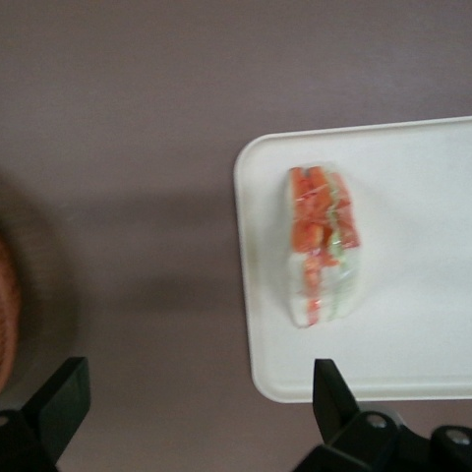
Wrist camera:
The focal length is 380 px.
gripper centering move for the sandwich seen at (x=322, y=247): right 9.1 centimetres, then up 1.8 centimetres
forward reach from fingertips to the sandwich seen at (x=322, y=247): 17.5 centimetres
